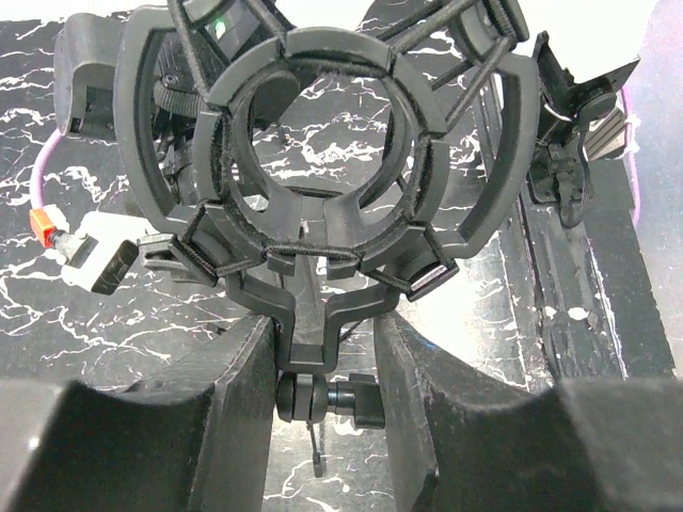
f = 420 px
Need depth of the mount located at <320, 149> from the camera. Use centimetres. Number only.
51.2
Does the camera see pixel <33, 63> from a shorter distance than pixel <28, 287>?
No.
Please determine whether pixel <249, 492> is closer to the camera than pixel <53, 479>.
No.
Compare the depth of pixel <600, 362> and pixel <38, 149>; which is closer to the camera?
pixel <600, 362>
Estimate depth: pixel <366, 476>. Use centimetres. Number only.
41.2
